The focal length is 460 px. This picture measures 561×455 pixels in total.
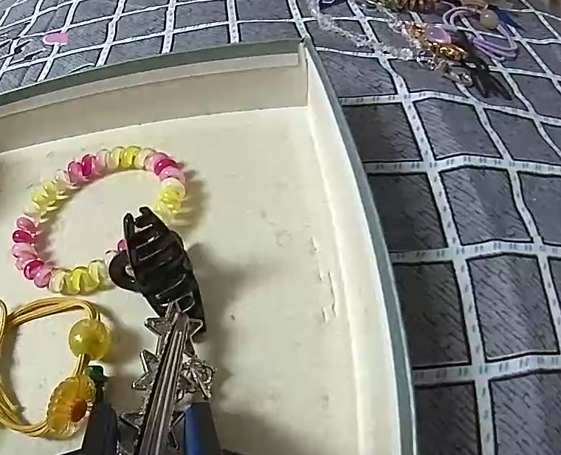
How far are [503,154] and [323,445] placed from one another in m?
0.15

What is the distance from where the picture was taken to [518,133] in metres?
0.20

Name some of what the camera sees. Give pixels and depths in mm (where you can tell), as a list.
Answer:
- yellow hair tie (40, 370)
- silver star hair clip (167, 384): 117 mm
- pink-yellow bead bracelet (100, 216)

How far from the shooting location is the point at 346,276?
14.9 centimetres

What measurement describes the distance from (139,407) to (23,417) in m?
0.04

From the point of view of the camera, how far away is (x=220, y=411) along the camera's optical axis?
0.407 feet

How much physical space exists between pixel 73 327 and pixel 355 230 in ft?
0.30

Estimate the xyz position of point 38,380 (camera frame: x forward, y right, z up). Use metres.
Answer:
(0.127, -0.078, -0.049)

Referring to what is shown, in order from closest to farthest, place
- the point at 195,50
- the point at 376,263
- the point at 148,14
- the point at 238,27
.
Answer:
the point at 376,263 → the point at 195,50 → the point at 238,27 → the point at 148,14

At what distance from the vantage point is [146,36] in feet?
0.84

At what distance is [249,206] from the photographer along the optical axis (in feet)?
0.56

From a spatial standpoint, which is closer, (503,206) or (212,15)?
(503,206)

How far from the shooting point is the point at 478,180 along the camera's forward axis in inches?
6.98

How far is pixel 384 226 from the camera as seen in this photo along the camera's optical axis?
0.17 metres

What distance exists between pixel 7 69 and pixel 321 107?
218mm

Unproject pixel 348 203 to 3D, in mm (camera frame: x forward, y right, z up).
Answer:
(145, 22, 8)

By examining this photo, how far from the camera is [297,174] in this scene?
0.588ft

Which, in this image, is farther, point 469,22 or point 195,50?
point 469,22
